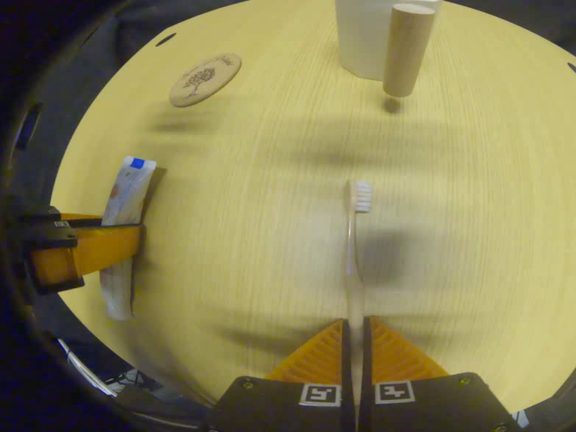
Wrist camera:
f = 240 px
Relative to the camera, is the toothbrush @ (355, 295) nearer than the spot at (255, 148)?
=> Yes.
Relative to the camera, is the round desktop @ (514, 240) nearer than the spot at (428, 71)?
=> Yes.
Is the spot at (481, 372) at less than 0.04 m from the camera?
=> No.
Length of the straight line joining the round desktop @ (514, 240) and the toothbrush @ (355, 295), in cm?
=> 12.7 cm.
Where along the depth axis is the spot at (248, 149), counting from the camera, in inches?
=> 7.0 in.
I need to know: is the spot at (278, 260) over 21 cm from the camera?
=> No.
